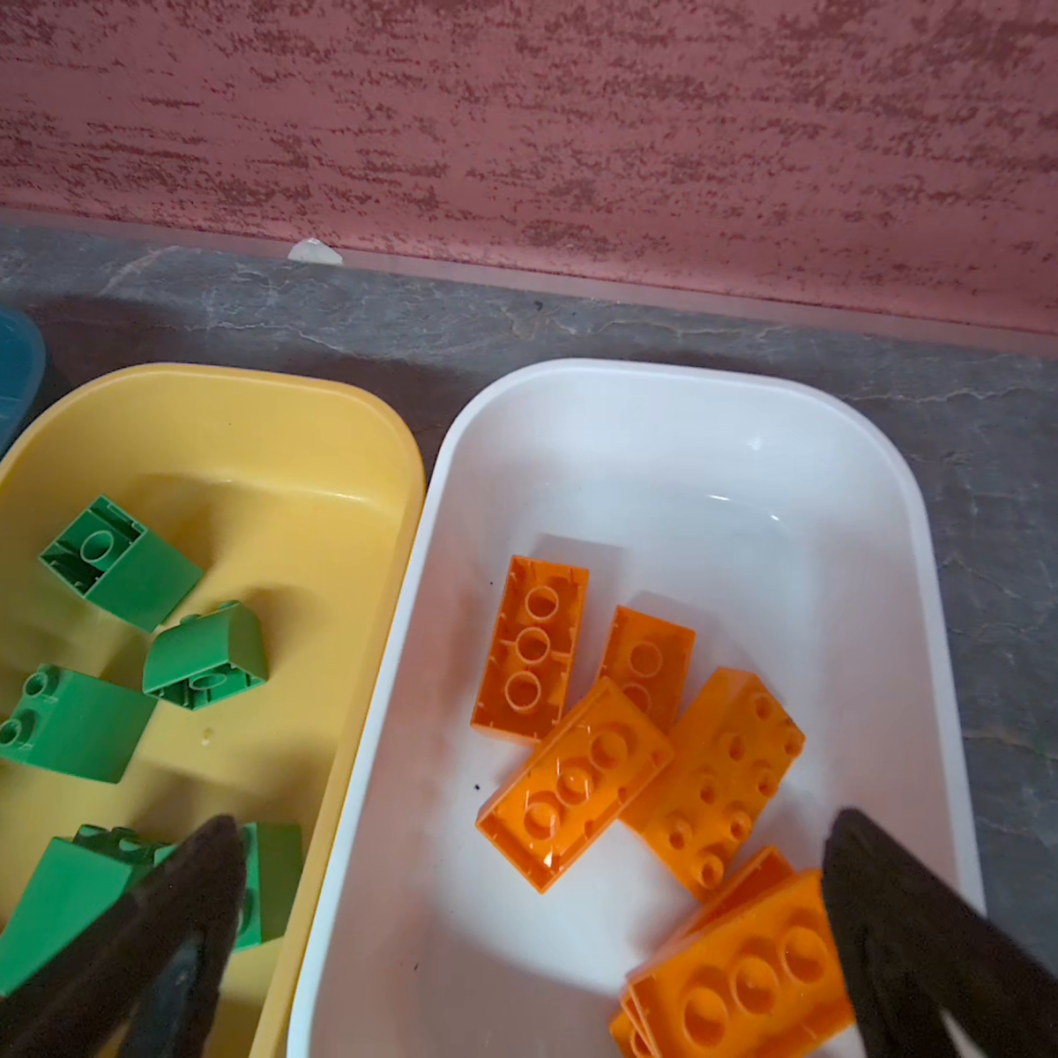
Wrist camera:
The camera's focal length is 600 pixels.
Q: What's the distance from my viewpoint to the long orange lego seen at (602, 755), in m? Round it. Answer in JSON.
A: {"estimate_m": 0.20}
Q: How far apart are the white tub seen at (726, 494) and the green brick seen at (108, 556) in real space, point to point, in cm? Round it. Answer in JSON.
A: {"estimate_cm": 25}
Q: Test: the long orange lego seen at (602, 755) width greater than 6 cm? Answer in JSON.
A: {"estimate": false}
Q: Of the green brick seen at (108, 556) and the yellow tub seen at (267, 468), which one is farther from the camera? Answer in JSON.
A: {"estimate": "yellow tub"}
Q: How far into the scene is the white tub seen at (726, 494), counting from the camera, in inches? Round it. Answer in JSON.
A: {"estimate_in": 10}
